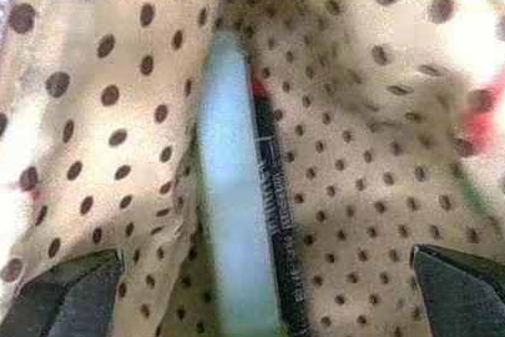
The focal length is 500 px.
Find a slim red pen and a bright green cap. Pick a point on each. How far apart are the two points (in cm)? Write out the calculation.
Slim red pen: at (286, 310), depth: about 15.2 cm
Bright green cap: at (243, 300), depth: about 13.9 cm
Gap in the image plane: about 1.4 cm
Depth gap = 15.2 - 13.9 = 1.3 cm
Total distance = sqrt(gap in the image plane^2 + depth gap^2) = sqrt(1.4^2 + 1.3^2) = 1.9 cm
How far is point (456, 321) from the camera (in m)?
0.086
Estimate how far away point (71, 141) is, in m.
0.084
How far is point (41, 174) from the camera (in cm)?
7.8
